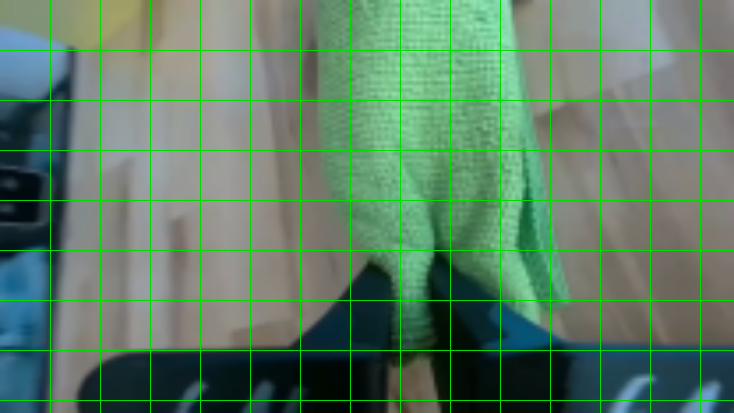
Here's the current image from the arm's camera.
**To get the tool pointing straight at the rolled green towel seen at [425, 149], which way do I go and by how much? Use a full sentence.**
In its own frame, the gripper should go toward the rolled green towel seen at [425, 149] by 4 millimetres to the right and 36 millimetres up.

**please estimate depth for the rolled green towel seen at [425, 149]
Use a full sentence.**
In this image, the depth of the rolled green towel seen at [425, 149] is roughly 96 millimetres.

